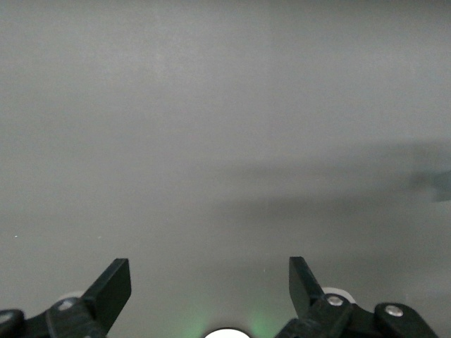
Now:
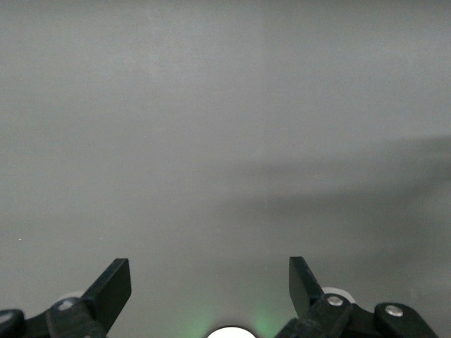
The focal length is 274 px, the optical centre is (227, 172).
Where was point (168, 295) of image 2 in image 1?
[166, 295]
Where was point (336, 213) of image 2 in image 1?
[336, 217]
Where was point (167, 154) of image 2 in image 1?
[170, 154]
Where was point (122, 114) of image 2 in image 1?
[126, 112]
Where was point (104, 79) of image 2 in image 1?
[109, 76]
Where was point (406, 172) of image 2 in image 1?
[405, 178]
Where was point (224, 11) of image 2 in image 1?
[232, 13]
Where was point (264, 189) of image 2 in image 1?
[266, 191]
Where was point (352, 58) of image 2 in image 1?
[356, 64]
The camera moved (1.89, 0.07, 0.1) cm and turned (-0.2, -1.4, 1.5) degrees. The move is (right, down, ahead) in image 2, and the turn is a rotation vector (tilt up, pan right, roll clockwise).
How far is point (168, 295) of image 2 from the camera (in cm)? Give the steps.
Match in image 1: (166, 295)
Lens distortion: small
Without the rotation = (166, 295) rotated by (0.2, 1.4, -1.5) degrees = (176, 295)
Parallax in x = 176 - 168 = 8 px, too small to triangulate
Depth ≈ 65.9 cm
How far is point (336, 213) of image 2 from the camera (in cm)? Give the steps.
Match in image 1: (336, 217)
Lens distortion: small
Without the rotation = (336, 217) rotated by (0.2, 1.4, -1.5) degrees = (345, 213)
Parallax in x = 345 - 336 = 9 px, too small to triangulate
Depth ≈ 60.7 cm
